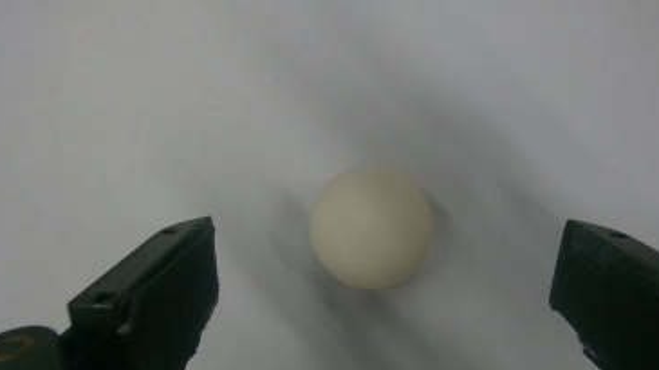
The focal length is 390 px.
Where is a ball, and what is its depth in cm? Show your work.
Location: (372, 228)
Endpoints: (309, 228), (434, 228)
Apparent size = 434 - 309 = 125 px
Actual size ≈ 4.0 cm
Depth = focal length · actual size / apparent size = 390 · 4.0 / 125 = 12.5 cm
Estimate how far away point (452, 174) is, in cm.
15.6
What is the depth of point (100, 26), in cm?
15.9
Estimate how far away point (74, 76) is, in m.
0.157
